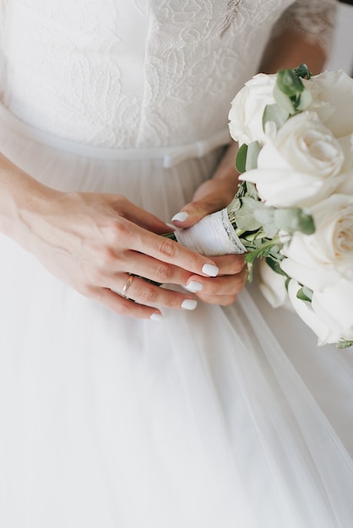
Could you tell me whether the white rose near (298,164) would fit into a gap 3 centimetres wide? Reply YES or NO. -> NO
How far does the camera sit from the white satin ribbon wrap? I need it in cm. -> roughly 79.3 centimetres
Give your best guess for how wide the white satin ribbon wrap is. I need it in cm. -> roughly 4.2 centimetres
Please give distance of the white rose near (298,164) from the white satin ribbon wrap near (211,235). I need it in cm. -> roughly 17.9 centimetres
